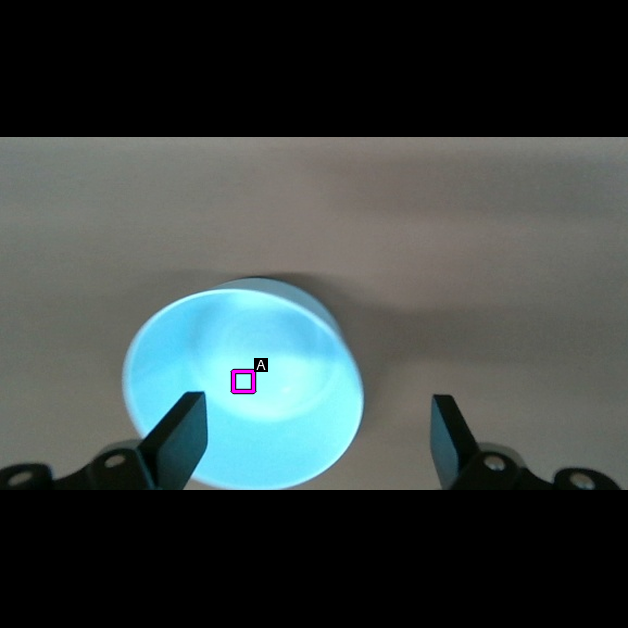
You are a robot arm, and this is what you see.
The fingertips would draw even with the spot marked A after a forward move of 9 centimeters.
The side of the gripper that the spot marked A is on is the left.
